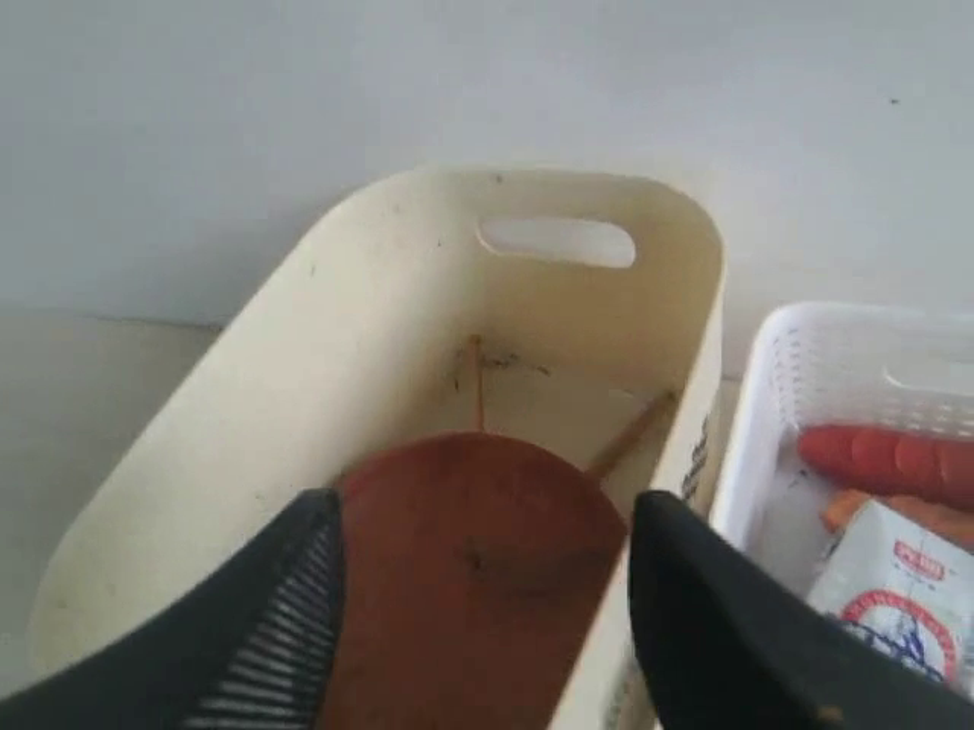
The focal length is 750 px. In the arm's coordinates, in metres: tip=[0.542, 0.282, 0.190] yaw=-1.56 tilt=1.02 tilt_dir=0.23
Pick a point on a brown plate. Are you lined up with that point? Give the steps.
Brown plate: at (457, 607)
Going straight down, the gripper lands at: (578, 646)
Error right in the picture ~ -0.070 m
Error up in the picture ~ 0.044 m
Picture right, in the arm's axes = (cos(yaw), sin(yaw)) = (cos(-1.56), sin(-1.56)) = (0.011, -1.000)
Picture up, in the arm's axes = (-sin(yaw), cos(yaw)) = (1.000, 0.011)
Move = error right * picture right + error up * picture up = -0.070 * (0.011, -1.000) + 0.044 * (1.000, 0.011) = (0.043, 0.070) m
New position = tip + move = (0.542, 0.282) + (0.043, 0.070) = (0.585, 0.352) m
Length of the move = sqrt(0.043**2 + 0.070**2) = 0.082 m
Lined up (within 0.02 m)? 0.082 >= 0.02, so no
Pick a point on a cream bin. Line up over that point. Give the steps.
Cream bin: at (382, 304)
Going straight down, the gripper lands at: (578, 646)
Error right in the picture ~ -0.095 m
Error up in the picture ~ 0.174 m
Picture right, in the arm's axes = (cos(yaw), sin(yaw)) = (cos(-1.56), sin(-1.56)) = (0.011, -1.000)
Picture up, in the arm's axes = (-sin(yaw), cos(yaw)) = (1.000, 0.011)
Move = error right * picture right + error up * picture up = -0.095 * (0.011, -1.000) + 0.174 * (1.000, 0.011) = (0.173, 0.097) m
New position = tip + move = (0.542, 0.282) + (0.173, 0.097) = (0.715, 0.379) m
Length of the move = sqrt(0.173**2 + 0.097**2) = 0.198 m
Lined up to begin with (within 0.02 m)? 0.198 >= 0.02, so no
